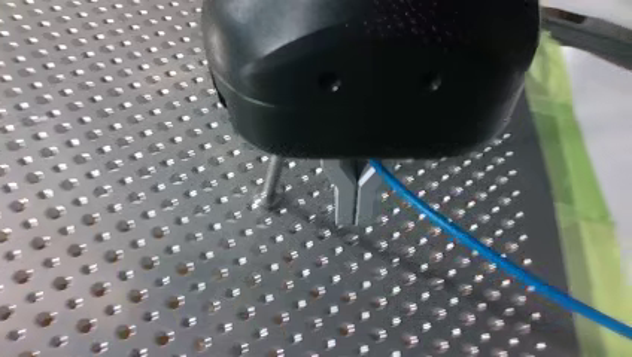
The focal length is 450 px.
Operator: Do you have the perforated table in sight? Write 1 for yes and 0 for no.
Robot: 1
Operator: Locate the upright post and estimate the distance from the camera (centimeters).
Robot: (272,180), 28.3cm
Operator: 20cm: is the green tape farther than that from the camera? Write 1 for yes and 0 for no.
Robot: 1
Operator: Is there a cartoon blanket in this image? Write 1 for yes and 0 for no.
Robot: 0
